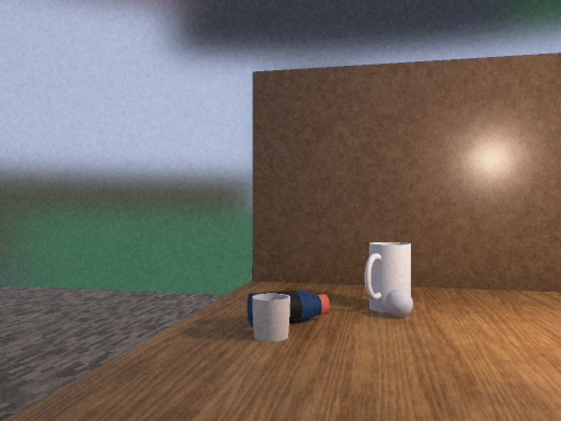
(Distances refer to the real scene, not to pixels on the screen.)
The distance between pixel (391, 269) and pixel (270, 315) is 25.6cm.
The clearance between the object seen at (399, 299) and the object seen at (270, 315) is 18.0cm.
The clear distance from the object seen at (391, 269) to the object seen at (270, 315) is 16.7cm.
